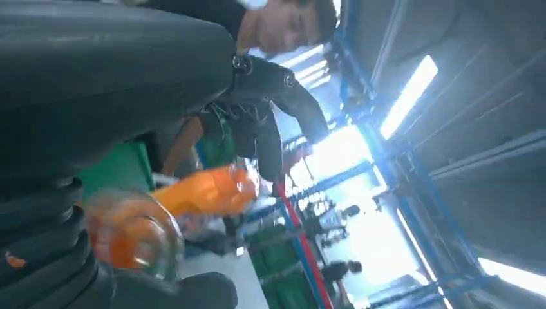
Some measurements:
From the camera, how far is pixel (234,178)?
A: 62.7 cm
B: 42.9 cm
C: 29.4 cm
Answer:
B
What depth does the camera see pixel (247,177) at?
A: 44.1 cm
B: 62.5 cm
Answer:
A
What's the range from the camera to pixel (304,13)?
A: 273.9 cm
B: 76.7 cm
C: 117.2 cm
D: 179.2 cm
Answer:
B
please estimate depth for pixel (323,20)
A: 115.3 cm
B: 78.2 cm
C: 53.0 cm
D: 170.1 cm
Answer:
B
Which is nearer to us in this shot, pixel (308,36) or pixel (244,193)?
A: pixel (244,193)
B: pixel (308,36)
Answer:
A
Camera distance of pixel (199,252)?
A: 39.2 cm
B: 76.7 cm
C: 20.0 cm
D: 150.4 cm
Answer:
B
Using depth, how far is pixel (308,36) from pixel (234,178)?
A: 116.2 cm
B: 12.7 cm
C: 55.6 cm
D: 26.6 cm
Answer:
C
